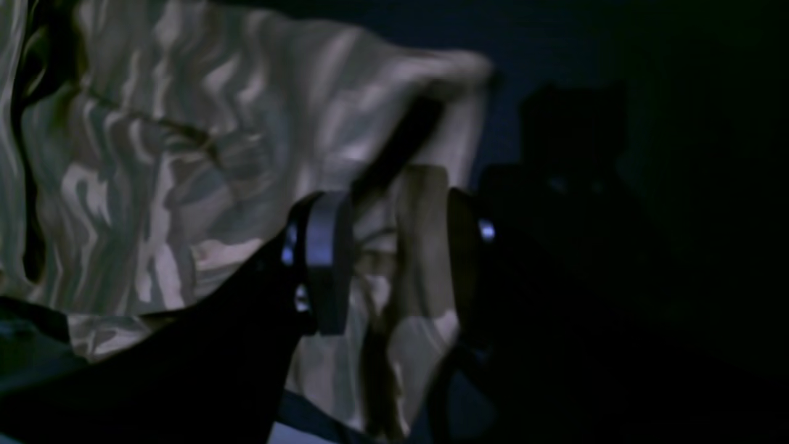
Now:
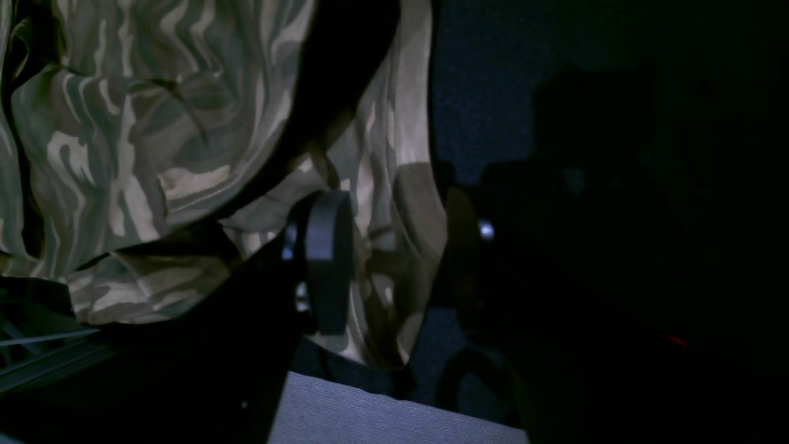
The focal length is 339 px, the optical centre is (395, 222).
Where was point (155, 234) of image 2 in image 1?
[181, 303]
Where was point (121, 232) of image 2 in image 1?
[146, 298]
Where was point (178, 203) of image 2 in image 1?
[208, 274]
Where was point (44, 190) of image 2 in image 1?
[51, 217]
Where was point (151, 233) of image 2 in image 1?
[177, 302]
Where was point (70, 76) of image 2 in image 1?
[93, 105]
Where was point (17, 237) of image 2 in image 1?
[17, 259]
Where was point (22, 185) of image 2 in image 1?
[27, 209]
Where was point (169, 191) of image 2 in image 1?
[200, 262]
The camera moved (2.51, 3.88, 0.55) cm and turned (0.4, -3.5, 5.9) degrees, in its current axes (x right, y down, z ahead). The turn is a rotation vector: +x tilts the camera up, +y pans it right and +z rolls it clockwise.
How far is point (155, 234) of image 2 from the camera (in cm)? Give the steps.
Same point in image 1: (181, 303)
Lens distortion: small
Corrected for the turn = (181, 303) rotated by (-0.4, 3.5, -5.9) degrees = (218, 322)
Shift in y = 322 − 234 = 88 px
Pixels from centre = 322 − 222 = 100 px
Depth = (focal length × move down − pixels from centre × move ahead) ÷ shift = (339 × 3.88 − 100 × 0.55) ÷ 88 = (1315.32 − 55) ÷ 88 = 1260.32 ÷ 88 = 14.3 cm
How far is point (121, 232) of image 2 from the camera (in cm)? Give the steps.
Same point in image 1: (146, 298)
Lens distortion: small
Corrected for the turn = (146, 298) rotated by (-0.4, 3.5, -5.9) degrees = (185, 321)
Shift in y = 321 − 232 = 89 px
Pixels from centre = 321 − 222 = 99 px
Depth = (focal length × move down − pixels from centre × move ahead) ÷ shift = (339 × 3.88 − 99 × 0.55) ÷ 89 = (1315.32 − 54.45) ÷ 89 = 1260.87 ÷ 89 = 14.2 cm
